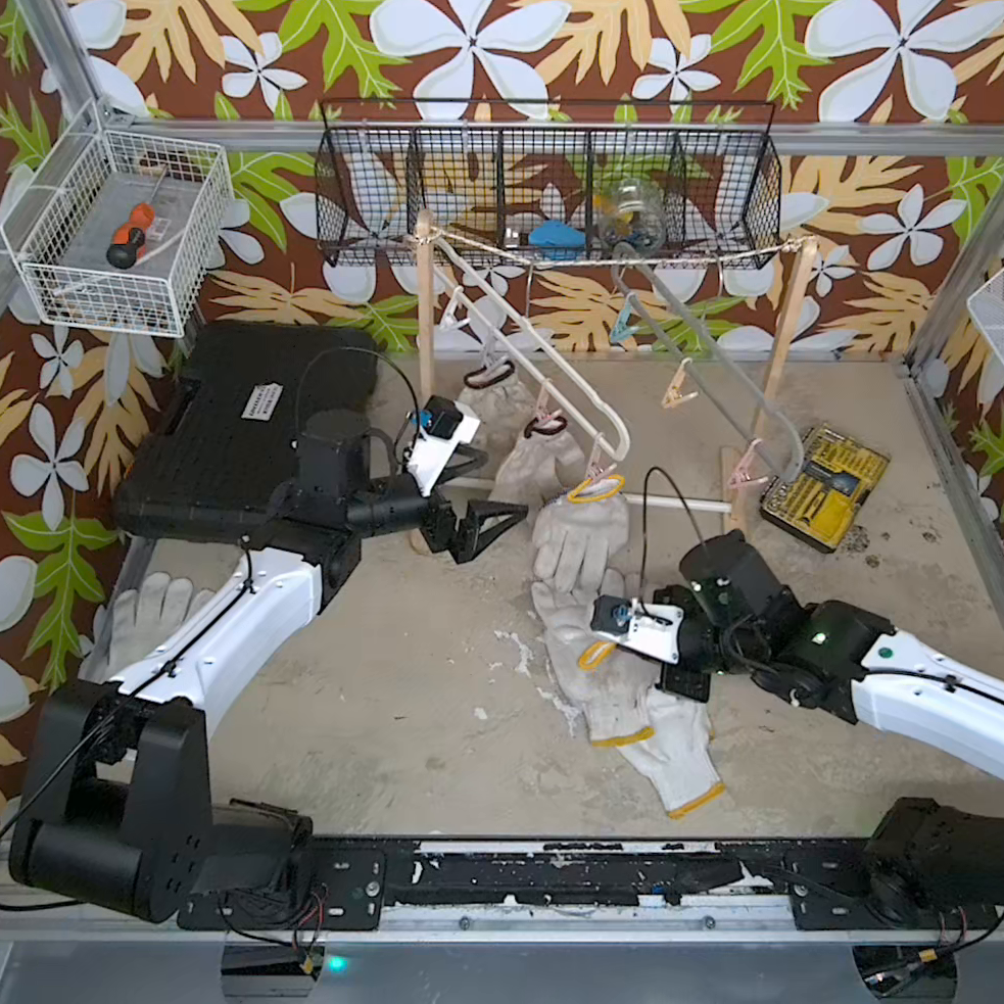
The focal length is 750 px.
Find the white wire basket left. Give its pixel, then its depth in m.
(122, 228), 0.817 m
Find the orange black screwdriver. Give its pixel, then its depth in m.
(130, 241), 0.812 m
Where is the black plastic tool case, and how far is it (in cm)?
(236, 421), 105.5 cm
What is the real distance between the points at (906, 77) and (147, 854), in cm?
107.0
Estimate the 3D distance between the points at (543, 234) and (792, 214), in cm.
36.7
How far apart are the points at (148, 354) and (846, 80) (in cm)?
102.1
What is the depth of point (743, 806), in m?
0.81
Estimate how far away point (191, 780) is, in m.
0.44
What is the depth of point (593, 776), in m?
0.83
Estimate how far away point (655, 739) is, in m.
0.84
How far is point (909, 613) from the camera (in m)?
0.95
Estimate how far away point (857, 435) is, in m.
1.10
